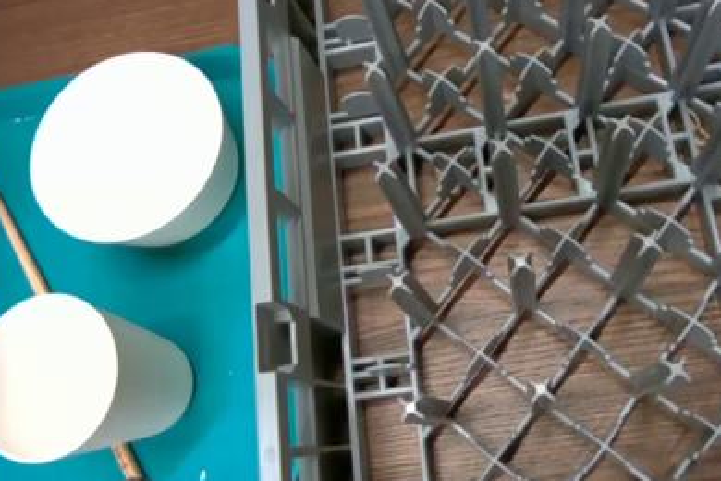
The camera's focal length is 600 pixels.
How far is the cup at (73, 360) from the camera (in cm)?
28.3
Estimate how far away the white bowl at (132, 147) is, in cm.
36.4
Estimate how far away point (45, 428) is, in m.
0.28
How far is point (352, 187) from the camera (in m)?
0.37
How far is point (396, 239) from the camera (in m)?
0.34
